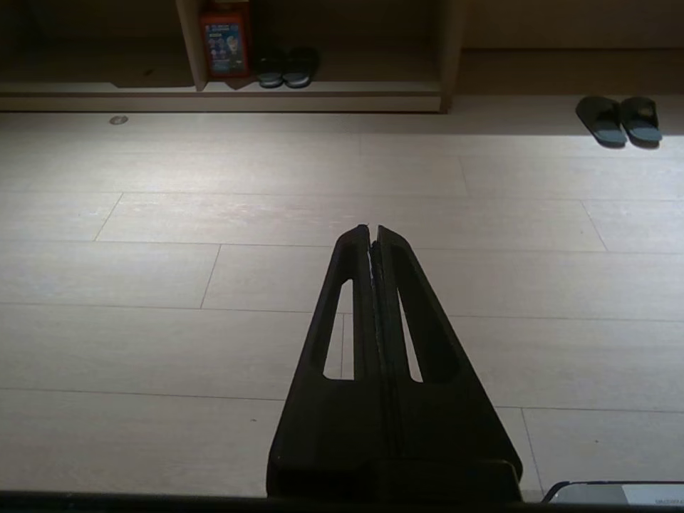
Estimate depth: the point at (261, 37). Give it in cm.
Roughly 185.9 centimeters
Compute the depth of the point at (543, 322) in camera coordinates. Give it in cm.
Roughly 93.1 centimeters
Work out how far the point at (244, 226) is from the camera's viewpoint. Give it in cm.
Roughly 114.8 centimeters
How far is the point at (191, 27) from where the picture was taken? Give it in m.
Roughly 1.399 meters
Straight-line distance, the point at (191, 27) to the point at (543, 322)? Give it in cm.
Roughly 128.2 centimeters
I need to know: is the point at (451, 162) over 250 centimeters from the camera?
No
